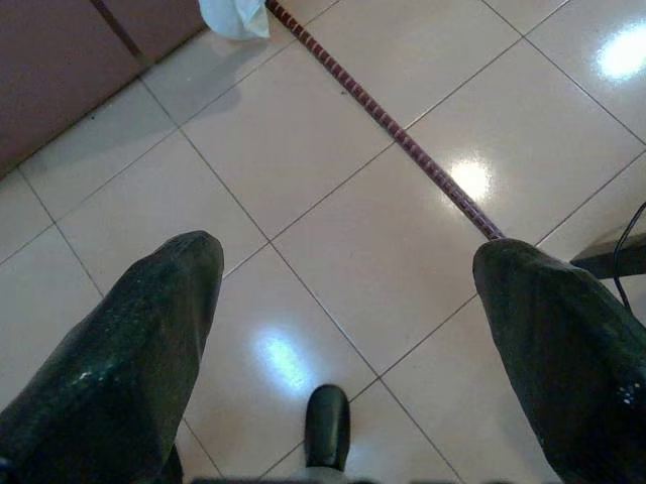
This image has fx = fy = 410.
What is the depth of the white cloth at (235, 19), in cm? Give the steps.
Actual size ≈ 11.7 cm
Edge pixels: (204, 19), (266, 19)
Size in the image = 266 - 204 = 62 px
Distance = focal length * actual size / size in the image = 410 * 11.7 / 62 = 77.4 cm
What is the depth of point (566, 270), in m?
0.074
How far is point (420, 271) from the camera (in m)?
0.687
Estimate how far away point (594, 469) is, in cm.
6.5
